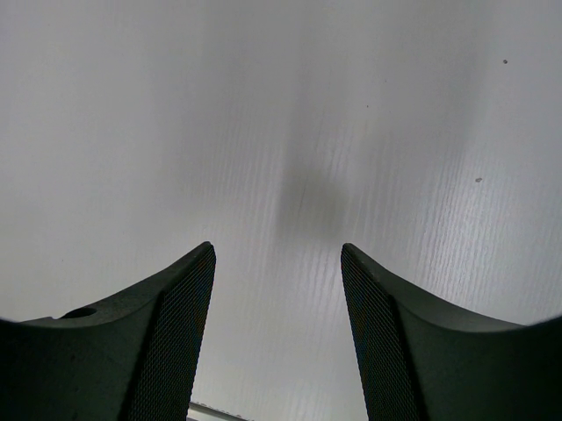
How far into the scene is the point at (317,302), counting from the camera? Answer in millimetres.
251mm, roughly.

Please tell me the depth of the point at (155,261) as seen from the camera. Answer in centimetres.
About 27.9cm from the camera.

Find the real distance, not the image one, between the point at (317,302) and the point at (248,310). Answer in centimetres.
Around 5.5cm, point to point.

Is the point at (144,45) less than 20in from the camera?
yes

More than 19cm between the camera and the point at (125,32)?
yes

